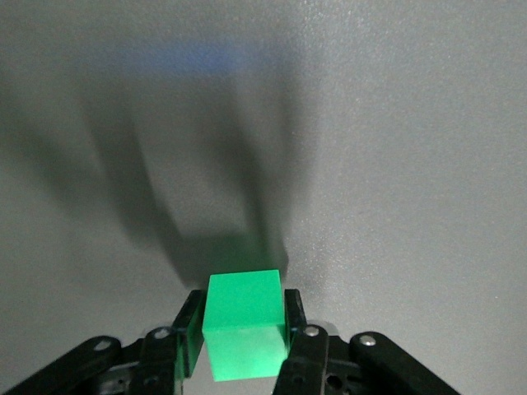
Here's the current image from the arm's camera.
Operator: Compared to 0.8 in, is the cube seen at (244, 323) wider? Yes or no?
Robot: yes
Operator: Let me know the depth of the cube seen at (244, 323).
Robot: 132 mm from the camera.
